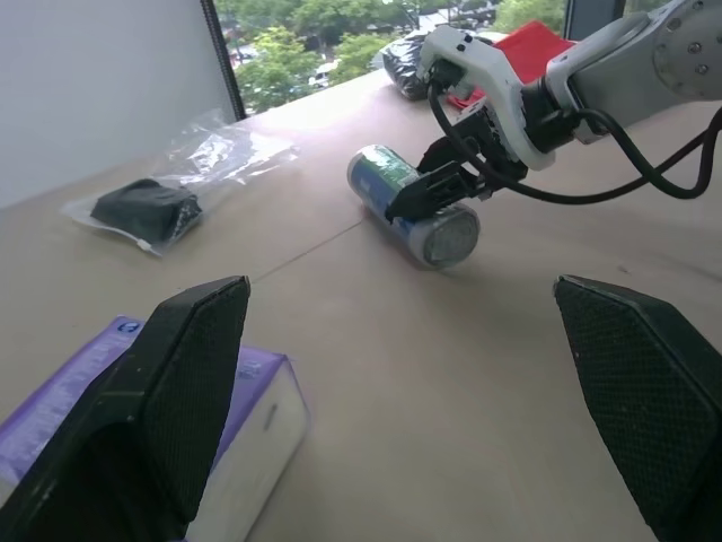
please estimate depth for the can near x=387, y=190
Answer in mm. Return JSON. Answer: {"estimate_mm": 376}
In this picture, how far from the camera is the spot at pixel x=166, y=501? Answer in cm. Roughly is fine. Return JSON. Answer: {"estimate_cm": 6}
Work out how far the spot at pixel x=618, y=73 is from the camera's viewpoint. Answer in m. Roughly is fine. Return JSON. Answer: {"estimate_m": 0.25}
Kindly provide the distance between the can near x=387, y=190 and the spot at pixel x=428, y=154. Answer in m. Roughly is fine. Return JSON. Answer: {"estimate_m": 0.05}
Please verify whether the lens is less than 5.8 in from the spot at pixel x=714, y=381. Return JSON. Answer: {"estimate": true}
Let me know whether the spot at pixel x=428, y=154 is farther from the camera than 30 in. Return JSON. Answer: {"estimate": false}
